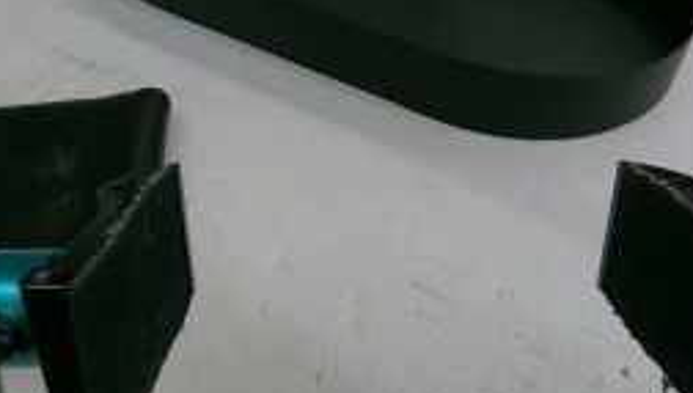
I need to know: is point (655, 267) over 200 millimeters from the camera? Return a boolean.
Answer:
False
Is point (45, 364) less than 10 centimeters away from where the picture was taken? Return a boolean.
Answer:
True
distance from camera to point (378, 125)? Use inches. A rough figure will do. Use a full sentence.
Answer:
Point (378, 125) has a depth from the camera of 9 inches.
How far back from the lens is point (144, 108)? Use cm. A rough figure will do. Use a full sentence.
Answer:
The range from the camera to point (144, 108) is 23 centimeters.
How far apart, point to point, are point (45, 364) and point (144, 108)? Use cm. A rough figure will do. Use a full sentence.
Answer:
The distance separating point (45, 364) and point (144, 108) is roughly 17 centimeters.
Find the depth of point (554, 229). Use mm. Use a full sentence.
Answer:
The range from the camera to point (554, 229) is 203 millimeters.
